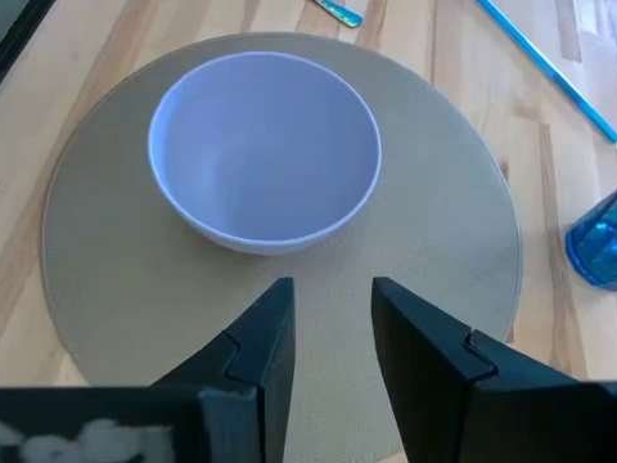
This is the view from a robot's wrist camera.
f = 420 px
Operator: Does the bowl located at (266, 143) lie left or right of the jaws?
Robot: left
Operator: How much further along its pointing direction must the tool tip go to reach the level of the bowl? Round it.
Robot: 24cm
